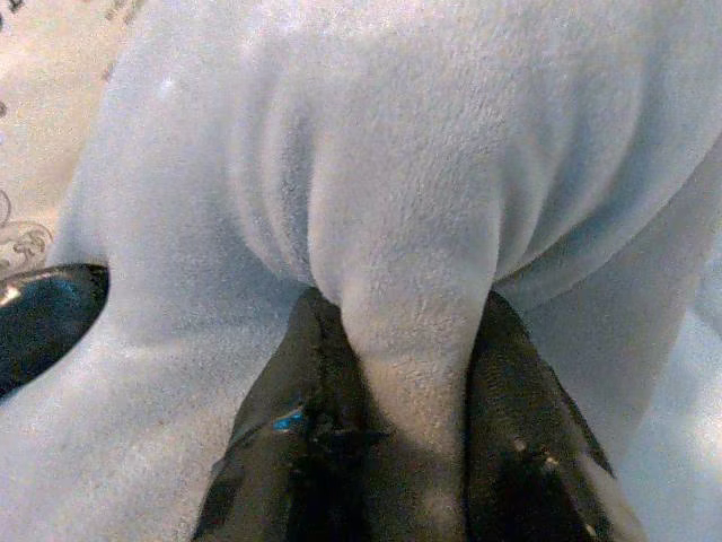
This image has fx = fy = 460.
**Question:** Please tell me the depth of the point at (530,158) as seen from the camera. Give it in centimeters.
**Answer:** 6.5 cm

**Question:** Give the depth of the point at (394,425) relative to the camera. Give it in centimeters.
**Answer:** 6.8 cm

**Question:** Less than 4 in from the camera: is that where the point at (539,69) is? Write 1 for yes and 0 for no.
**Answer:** 1

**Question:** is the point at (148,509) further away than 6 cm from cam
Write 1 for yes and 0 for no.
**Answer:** 1

